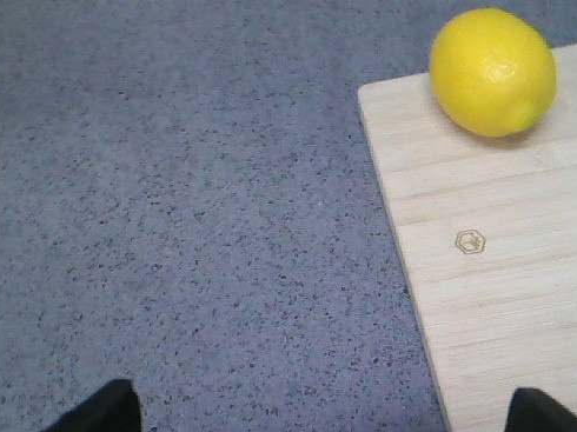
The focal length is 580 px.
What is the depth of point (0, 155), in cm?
42.0
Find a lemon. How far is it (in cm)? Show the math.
Pixel: (492, 67)
Edges: (438, 33), (544, 112)
Span in pixels = √((544 - 438)² + (112 - 33)²) = 132 px
Physical span ≈ 7.9 cm
Distance = focal length × physical span / span in pixels = 580 × 7.9 / 132 = 34.7 cm
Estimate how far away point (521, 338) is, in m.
0.306
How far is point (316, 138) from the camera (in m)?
0.407
